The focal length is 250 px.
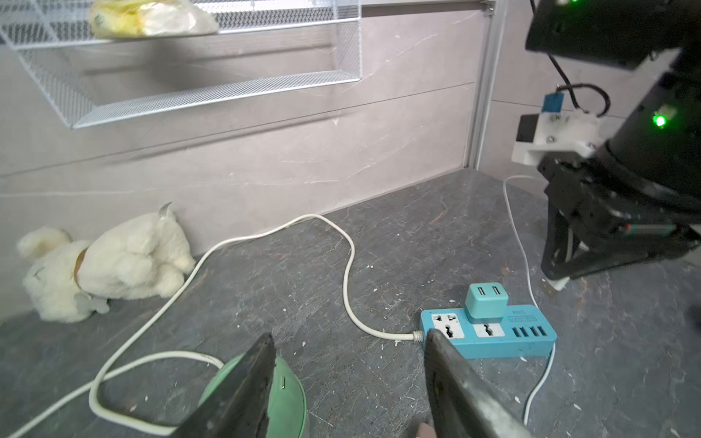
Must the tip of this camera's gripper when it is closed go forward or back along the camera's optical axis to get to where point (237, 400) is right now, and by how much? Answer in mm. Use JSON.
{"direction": "back", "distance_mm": 28}

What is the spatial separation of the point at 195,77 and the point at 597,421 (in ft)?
2.373

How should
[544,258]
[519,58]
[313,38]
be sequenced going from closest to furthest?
1. [544,258]
2. [313,38]
3. [519,58]

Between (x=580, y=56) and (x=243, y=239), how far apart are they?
593 millimetres

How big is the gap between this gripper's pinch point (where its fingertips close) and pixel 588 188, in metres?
0.175

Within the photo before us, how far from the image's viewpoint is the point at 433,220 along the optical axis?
571 millimetres

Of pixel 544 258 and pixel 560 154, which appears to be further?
pixel 544 258

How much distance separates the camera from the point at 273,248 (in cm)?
54.1

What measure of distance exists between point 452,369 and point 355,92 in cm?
59.7

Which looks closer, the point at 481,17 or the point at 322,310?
the point at 322,310

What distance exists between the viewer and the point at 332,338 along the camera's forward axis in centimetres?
35.7

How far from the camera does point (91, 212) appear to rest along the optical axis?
46.4 centimetres

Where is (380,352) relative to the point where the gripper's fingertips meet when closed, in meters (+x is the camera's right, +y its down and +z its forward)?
(0.042, 0.133, 0.240)

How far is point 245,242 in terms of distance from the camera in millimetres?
563

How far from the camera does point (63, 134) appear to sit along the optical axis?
40.9cm

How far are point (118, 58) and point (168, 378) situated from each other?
1.538 feet

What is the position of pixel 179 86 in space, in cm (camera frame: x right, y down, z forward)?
(-31.1, -20.9, 44.7)

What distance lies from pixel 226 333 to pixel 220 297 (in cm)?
7.9

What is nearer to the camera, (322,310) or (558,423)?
(558,423)

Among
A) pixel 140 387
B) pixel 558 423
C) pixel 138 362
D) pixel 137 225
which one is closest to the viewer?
pixel 558 423

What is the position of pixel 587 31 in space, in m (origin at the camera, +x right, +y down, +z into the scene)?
(0.130, -0.091, 0.134)

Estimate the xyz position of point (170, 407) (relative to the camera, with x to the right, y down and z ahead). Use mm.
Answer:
(-222, 230, 303)

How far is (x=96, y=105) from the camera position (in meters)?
0.397

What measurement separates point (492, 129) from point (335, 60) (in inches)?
20.43

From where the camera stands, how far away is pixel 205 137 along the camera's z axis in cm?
49.4

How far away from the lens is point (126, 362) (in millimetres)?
355

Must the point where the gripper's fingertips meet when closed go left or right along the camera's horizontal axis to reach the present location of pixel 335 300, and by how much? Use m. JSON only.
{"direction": "left", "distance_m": 0.025}
